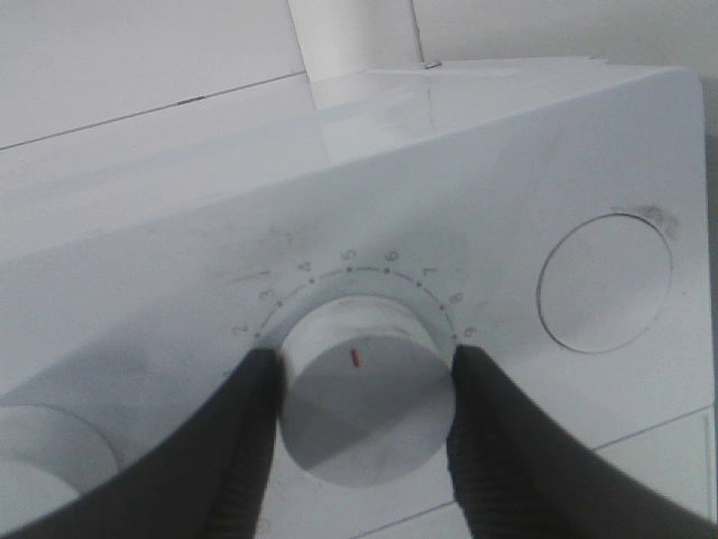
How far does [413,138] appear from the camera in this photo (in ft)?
0.390

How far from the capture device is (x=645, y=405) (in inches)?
5.89

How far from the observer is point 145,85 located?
0.629m

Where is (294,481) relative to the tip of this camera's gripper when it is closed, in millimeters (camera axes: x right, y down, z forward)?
(-15, 24, 13)

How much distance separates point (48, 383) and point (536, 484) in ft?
0.311

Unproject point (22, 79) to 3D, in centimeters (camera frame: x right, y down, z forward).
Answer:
(-34.7, -17.4, 58.4)

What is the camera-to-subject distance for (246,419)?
9.1cm

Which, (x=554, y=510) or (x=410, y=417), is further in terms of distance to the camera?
(x=410, y=417)

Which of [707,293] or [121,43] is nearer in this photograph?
[707,293]

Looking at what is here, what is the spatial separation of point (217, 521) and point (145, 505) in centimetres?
1.1

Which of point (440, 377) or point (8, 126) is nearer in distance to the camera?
point (440, 377)

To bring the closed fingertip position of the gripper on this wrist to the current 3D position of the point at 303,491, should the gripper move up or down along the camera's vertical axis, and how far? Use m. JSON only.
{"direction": "down", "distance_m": 0.027}

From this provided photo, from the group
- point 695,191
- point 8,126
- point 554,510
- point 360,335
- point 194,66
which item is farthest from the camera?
point 194,66

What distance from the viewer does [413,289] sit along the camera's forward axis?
12.4 centimetres

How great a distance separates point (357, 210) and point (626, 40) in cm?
11.3

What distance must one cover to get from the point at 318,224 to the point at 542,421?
56 millimetres

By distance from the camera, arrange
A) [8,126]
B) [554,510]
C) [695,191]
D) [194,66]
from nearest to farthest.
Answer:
[554,510] → [695,191] → [8,126] → [194,66]

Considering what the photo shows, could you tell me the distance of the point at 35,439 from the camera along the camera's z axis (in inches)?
4.20

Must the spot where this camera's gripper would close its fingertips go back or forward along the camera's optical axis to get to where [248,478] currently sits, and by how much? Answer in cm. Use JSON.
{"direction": "back", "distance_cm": 2.5}

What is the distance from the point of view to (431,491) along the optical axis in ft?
0.470

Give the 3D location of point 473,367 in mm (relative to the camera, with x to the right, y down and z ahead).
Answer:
(22, 23, 109)

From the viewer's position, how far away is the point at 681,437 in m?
0.156

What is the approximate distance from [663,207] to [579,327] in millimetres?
34

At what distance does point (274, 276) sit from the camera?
0.117 metres

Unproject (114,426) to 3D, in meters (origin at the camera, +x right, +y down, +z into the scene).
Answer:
(-0.052, 0.038, 0.119)

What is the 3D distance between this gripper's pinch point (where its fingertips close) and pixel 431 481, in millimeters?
40

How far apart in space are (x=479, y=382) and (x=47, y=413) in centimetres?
8.6
